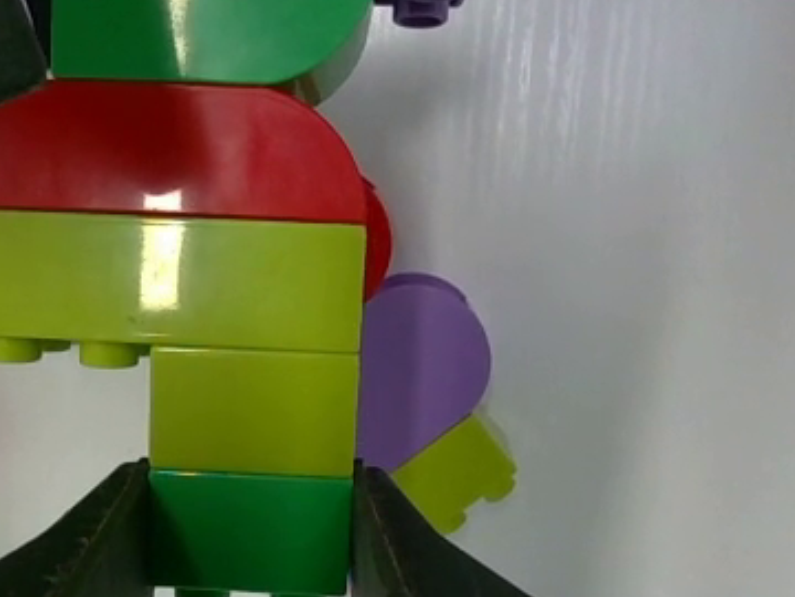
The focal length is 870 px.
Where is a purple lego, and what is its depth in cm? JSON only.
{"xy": [427, 361], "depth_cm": 21.5}
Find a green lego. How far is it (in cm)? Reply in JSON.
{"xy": [153, 14], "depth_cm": 12.2}
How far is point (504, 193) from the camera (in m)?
0.23
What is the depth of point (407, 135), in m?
0.23
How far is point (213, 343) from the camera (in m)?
0.13
